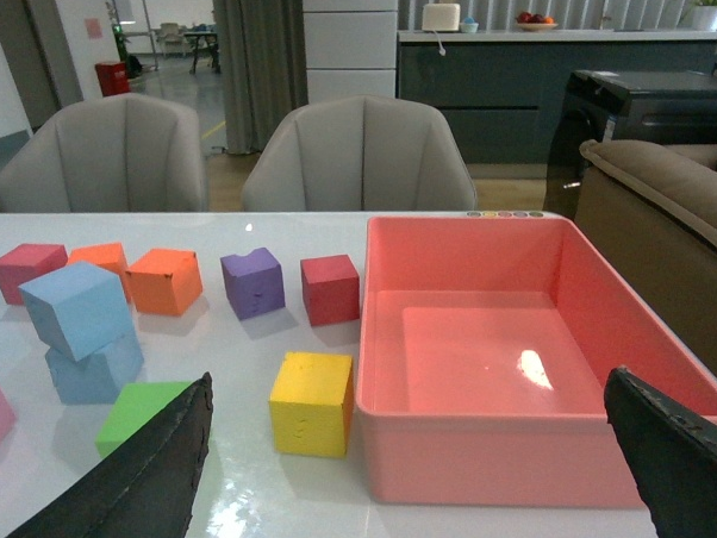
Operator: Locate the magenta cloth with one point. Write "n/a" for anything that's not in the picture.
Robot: n/a
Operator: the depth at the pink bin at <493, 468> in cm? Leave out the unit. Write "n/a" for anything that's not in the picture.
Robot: 33.2
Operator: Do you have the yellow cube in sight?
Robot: yes
